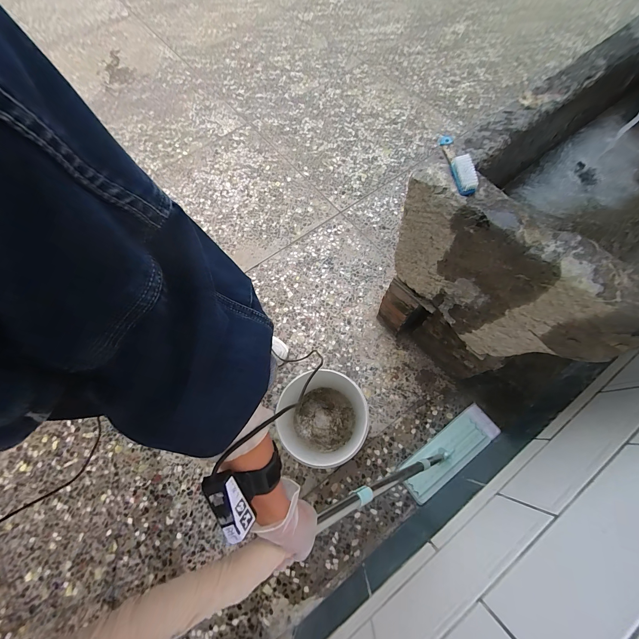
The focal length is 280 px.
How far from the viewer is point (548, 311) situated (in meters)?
0.515

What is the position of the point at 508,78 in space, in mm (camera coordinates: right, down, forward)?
(1269, -1617, 1901)

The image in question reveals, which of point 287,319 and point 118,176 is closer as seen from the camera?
point 118,176

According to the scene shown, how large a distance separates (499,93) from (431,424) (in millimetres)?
1932

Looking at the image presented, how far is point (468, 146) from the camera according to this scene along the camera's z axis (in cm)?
59.6

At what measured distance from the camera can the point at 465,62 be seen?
6.409 feet

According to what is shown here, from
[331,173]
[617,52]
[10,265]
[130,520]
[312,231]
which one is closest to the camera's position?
[10,265]

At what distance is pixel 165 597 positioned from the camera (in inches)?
10.11

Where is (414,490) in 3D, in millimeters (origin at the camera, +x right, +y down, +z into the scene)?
(314, 567, 940)

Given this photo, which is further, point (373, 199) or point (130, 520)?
point (373, 199)

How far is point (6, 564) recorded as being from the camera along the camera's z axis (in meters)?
0.975

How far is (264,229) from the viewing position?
4.618 ft

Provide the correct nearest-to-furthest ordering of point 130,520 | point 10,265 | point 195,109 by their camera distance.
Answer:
point 10,265 < point 130,520 < point 195,109

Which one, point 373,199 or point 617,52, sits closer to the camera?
point 617,52

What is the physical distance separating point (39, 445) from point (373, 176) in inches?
75.03

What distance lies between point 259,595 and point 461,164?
4.174 feet

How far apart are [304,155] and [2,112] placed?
5.790 feet

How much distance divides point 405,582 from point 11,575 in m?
1.305

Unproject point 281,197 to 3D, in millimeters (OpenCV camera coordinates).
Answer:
(-202, -640, 1489)

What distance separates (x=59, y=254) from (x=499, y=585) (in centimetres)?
69.9

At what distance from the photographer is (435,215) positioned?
59.1cm

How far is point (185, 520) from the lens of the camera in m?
0.965

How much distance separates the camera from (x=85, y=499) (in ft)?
3.349
